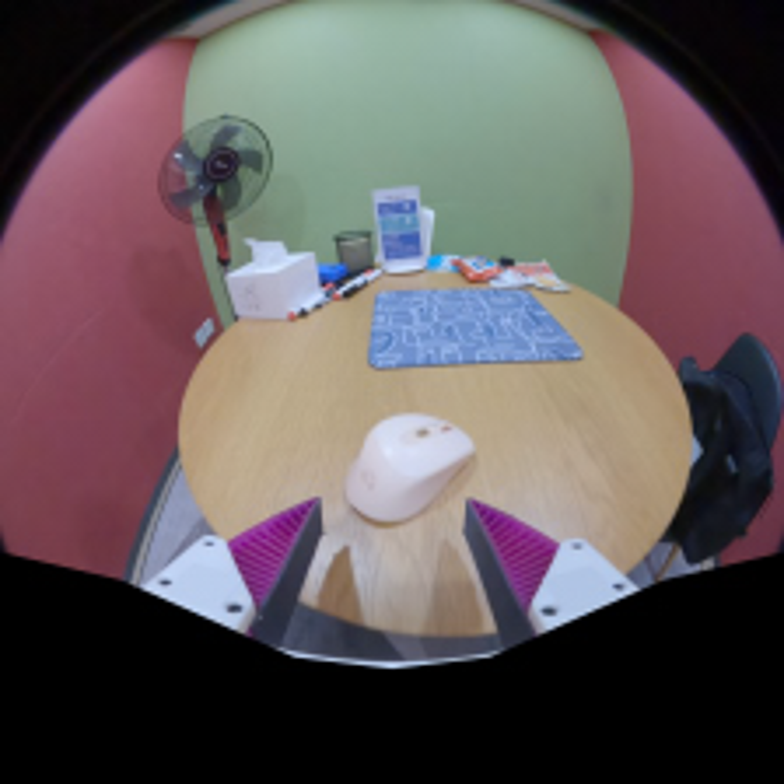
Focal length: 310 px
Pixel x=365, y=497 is 2.0 centimetres above the table.
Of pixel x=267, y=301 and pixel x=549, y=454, pixel x=549, y=454 is lower.
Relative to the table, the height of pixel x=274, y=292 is 5.3 centimetres.
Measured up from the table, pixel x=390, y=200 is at 17.1 centimetres.
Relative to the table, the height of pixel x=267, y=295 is 4.7 centimetres.
